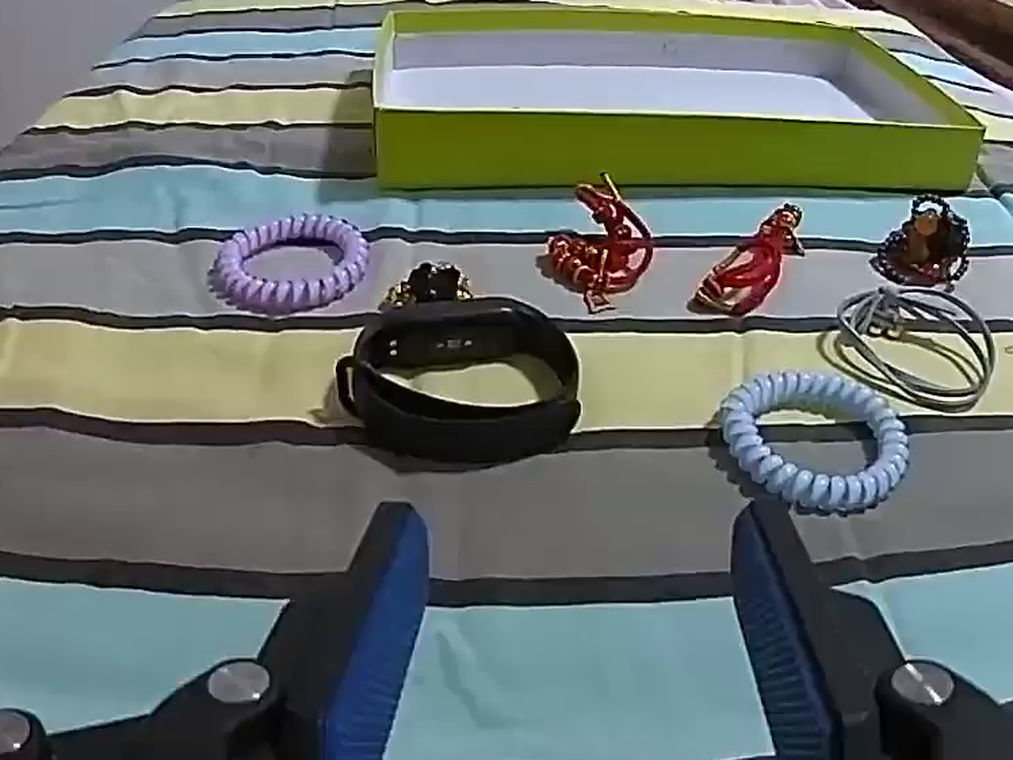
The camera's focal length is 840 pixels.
**Estimate the distance between the camera and the black wristband at (455, 332). Roughly is fine.**
The depth is 243 mm.

**Estimate the distance between the camera and the lime green box at (809, 123). Roughly is fine.**
The depth is 335 mm.

**Tell me how wide the black wristband at (455, 332) is. Roughly is fine.**
Probably around 68 mm.

